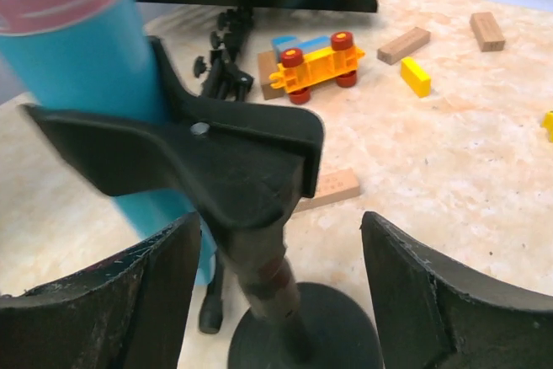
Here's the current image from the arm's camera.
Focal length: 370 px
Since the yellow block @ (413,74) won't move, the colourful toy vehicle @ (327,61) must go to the right in the image to meet it.
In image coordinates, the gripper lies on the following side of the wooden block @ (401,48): left.
